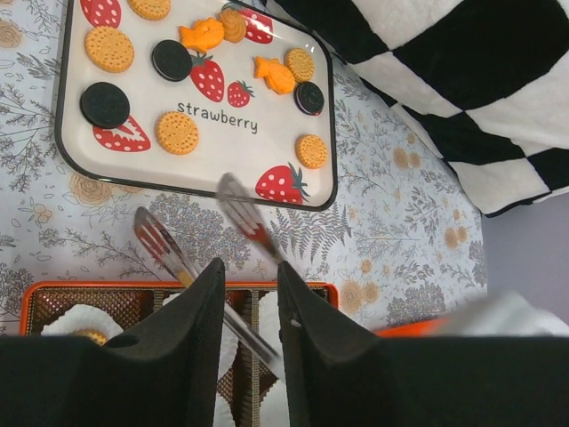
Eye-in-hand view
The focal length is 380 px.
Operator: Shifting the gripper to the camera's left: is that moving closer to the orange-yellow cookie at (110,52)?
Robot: yes
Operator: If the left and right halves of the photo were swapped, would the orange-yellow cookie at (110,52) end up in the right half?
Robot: yes
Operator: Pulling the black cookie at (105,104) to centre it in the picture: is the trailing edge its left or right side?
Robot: left
